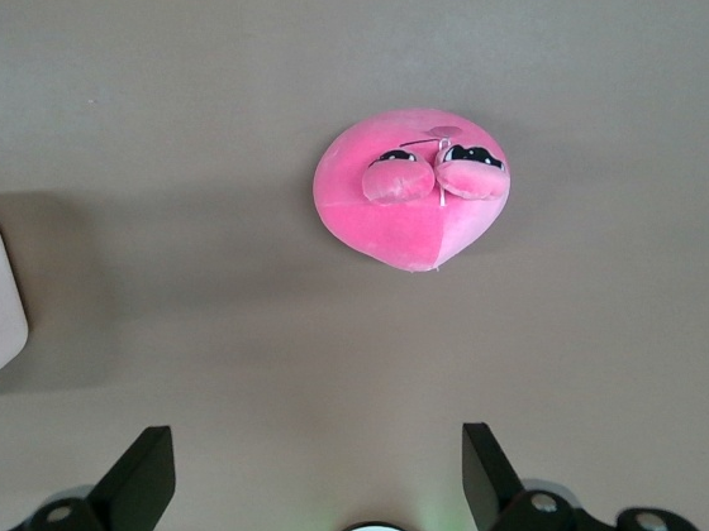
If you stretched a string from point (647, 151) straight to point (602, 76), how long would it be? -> 3.8 in
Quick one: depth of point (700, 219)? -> 21.4 in
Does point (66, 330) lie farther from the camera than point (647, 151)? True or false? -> true
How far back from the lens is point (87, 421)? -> 25.7 in
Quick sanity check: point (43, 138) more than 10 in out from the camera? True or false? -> true
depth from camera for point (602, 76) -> 19.6 in
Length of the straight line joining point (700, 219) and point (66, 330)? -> 30.0 in
